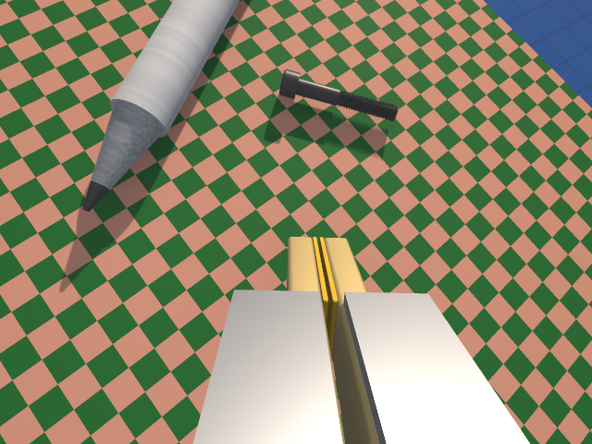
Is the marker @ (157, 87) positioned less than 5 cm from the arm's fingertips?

Nope

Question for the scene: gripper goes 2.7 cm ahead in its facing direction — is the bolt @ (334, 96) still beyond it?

Yep

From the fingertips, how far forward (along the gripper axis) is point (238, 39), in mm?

Ignoring sideways offset, point (238, 39) is ahead of the fingertips along the gripper's pointing direction by 57 mm.

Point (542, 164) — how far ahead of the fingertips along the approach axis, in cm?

The approach depth from the fingertips to point (542, 164) is about 4 cm.

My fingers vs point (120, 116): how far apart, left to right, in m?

To line the gripper up with point (120, 116), it needs to move 0.06 m left.

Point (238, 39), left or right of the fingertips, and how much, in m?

The left-right offset of point (238, 39) with respect to the end effector is 0.03 m left.

